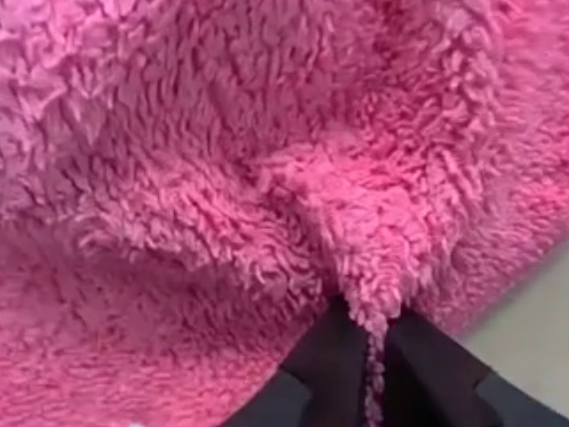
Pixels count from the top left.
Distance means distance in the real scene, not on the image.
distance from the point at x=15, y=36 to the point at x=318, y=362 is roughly 2.9 inches
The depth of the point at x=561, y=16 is 4.2 inches.
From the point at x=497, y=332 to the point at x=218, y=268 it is 2.4 inches.
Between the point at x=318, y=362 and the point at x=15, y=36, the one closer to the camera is the point at x=318, y=362.
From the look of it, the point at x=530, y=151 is 4.4 inches from the camera.
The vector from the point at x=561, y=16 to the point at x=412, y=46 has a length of 1.2 inches.
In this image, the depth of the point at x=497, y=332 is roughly 4.8 inches.
